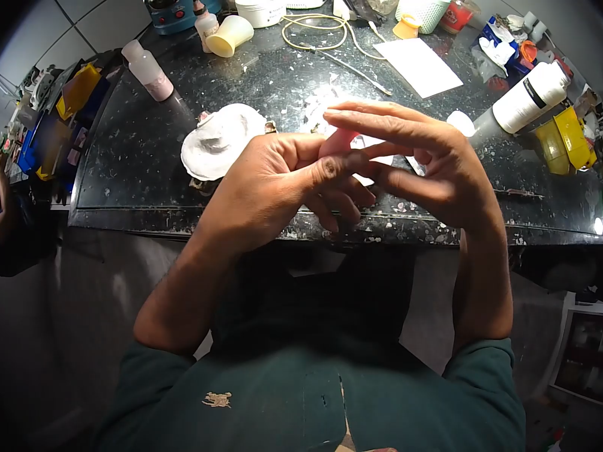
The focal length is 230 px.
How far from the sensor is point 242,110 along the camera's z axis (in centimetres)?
25.0

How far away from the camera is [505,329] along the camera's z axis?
0.19 m

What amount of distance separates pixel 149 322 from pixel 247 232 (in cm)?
18.7

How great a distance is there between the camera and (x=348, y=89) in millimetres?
284

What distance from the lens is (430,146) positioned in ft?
0.44

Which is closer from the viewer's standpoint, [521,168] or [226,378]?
[226,378]

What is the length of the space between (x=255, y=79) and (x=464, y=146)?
11.51 inches

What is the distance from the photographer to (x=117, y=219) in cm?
26.8

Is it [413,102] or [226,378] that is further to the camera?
[413,102]

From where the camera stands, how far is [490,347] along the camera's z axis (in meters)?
0.19

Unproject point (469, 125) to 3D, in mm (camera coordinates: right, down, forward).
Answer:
(251, -154, 258)

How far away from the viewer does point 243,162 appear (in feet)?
0.52

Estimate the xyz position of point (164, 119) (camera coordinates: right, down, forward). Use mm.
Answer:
(-211, -163, 283)

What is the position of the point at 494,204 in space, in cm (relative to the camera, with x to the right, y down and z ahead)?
(16.1, -1.9, 14.4)

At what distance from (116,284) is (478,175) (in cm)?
148.1

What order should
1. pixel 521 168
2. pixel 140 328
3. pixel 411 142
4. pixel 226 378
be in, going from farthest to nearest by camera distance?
pixel 521 168, pixel 140 328, pixel 226 378, pixel 411 142

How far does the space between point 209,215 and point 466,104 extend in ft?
1.38

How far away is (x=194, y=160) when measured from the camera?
0.785 feet

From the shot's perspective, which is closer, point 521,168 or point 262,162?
point 262,162

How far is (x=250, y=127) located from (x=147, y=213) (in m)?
0.18

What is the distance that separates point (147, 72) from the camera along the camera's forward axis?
222 millimetres

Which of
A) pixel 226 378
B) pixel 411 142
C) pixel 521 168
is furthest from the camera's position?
pixel 521 168

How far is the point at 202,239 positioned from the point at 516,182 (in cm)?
46.1
